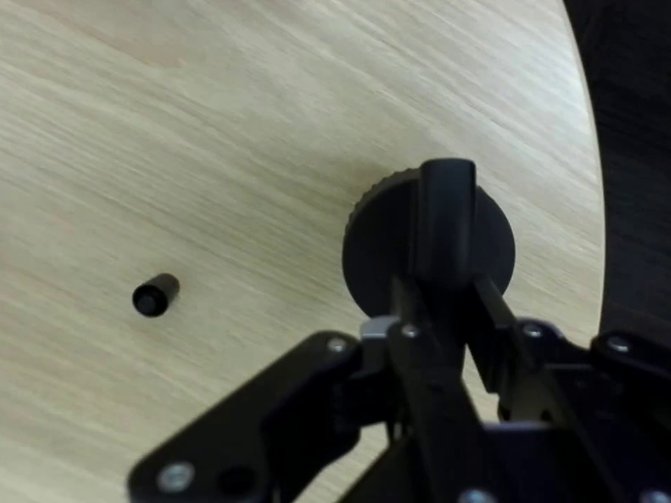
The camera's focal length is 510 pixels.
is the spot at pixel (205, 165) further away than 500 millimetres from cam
No.
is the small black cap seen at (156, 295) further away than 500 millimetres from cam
No.
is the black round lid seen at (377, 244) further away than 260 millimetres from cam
No.
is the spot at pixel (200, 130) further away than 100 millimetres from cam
Yes.
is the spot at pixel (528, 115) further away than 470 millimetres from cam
No.
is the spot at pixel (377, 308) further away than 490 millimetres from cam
No.
